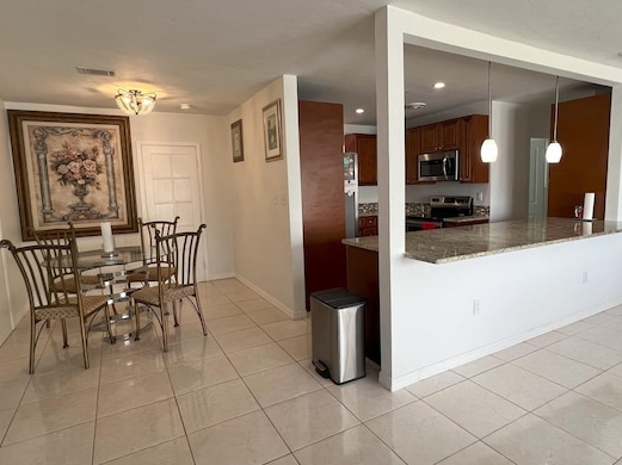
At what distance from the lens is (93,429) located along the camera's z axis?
2.18 meters

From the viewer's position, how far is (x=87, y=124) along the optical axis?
459 cm

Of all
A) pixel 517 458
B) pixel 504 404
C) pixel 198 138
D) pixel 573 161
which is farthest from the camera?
pixel 198 138

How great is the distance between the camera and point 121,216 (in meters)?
4.86

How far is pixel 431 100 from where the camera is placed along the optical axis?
14.9 ft

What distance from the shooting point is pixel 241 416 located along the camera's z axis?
7.30 ft

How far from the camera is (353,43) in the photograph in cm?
261

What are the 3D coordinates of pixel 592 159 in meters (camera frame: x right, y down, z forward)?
(3.08, -0.80, 3.86)

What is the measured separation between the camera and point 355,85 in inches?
146

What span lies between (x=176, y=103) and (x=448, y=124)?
3525 millimetres

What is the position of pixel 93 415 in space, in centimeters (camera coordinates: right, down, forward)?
(-130, 110, 231)

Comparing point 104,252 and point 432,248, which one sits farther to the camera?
point 104,252

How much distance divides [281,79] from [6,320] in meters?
3.41

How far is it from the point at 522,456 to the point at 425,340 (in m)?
0.85

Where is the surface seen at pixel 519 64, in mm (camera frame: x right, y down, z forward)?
(1630, -1307, 2774)

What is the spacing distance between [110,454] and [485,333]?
2531 mm

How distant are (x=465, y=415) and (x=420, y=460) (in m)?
0.48

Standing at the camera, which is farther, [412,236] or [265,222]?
[265,222]

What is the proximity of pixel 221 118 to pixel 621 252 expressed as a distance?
5.08 m

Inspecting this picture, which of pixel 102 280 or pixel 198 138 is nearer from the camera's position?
pixel 102 280

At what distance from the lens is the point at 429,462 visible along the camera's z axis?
5.84ft

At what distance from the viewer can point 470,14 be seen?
7.14 feet

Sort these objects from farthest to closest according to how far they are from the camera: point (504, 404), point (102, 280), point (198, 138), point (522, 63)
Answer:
point (198, 138) → point (102, 280) → point (522, 63) → point (504, 404)
